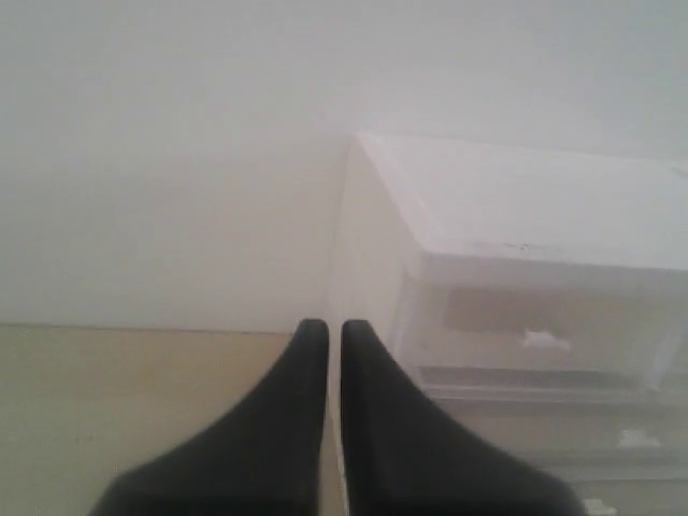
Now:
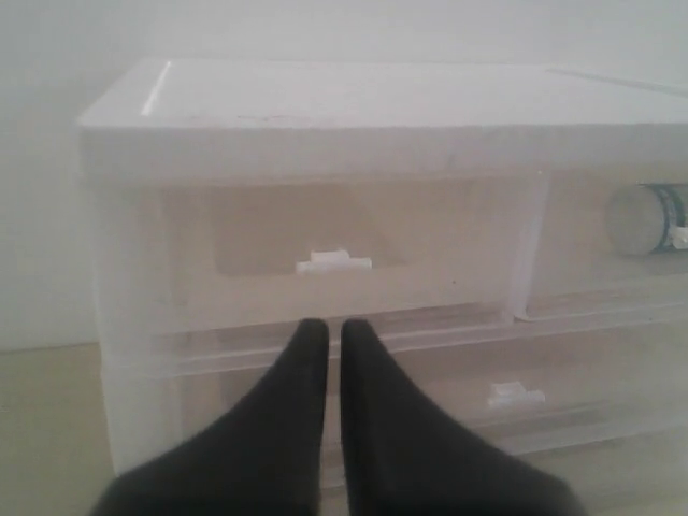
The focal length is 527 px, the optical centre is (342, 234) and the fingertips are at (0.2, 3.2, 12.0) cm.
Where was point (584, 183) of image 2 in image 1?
out of view
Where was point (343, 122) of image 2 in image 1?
[570, 254]
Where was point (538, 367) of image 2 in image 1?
[657, 423]
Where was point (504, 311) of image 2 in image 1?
[642, 384]
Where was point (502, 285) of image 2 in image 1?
[645, 365]
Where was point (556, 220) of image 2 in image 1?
out of view
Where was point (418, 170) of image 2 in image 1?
[615, 291]
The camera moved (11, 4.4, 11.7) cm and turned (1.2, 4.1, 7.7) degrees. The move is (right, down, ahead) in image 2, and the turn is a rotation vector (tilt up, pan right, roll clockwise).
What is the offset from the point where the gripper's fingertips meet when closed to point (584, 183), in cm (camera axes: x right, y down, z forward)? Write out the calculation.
In image 1: out of view, so can't triangulate
Estimated depth: about 24.0 cm
Right of the camera = (x - centre x) * depth / focal length = (584 - 342) * 24.0 / 527 = 11.0 cm
Down from the camera = (y - centre y) * depth / focal length = (183 - 234) * 24.0 / 527 = -2.3 cm
Offset = (right, down, depth) - fingertips = (11.0, -2.3, 24.0) - (0.2, 3.2, 12.0) = (10.8, -5.5, 12.0) cm
If I closed now, would that point be between the fingertips? no
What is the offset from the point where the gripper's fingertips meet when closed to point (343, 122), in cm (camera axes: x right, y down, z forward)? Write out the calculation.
In image 1: (570, 254)
Lens distortion: small
Corrected for the turn = (570, 254) rotated by (-1.2, -4.1, -7.7) degrees = (528, 237)
Shift in x = 528 - 343 = 185 px
Pixels from centre = 528 - 342 = 186 px
Depth = (focal length * move right - pixels from centre * move ahead) / shift = (527 * 11 - 186 * 11.7) / 185 = (5797 - 2176.2) / 185 = 3620.8 / 185 = 19.6 cm
Right of the camera = (x - centre x) * depth / focal length = (343 - 342) * 19.6 / 527 = 0.0 cm
Down from the camera = (y - centre y) * depth / focal length = (122 - 234) * 19.6 / 527 = -4.2 cm
Offset = (right, down, depth) - fingertips = (0.0, -4.2, 19.6) - (0.2, 3.2, 12.0) = (-0.2, -7.4, 7.6) cm
If I closed now, would that point be between the fingertips? no
